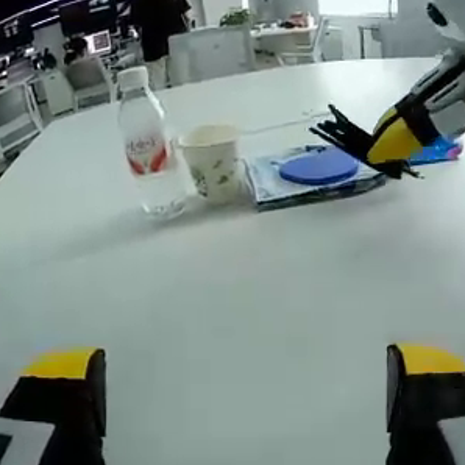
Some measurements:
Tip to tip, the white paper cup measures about 9.8 cm.
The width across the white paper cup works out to 5.7 cm.
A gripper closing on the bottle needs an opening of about 4.9 cm.
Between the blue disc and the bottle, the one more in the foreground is the bottle.
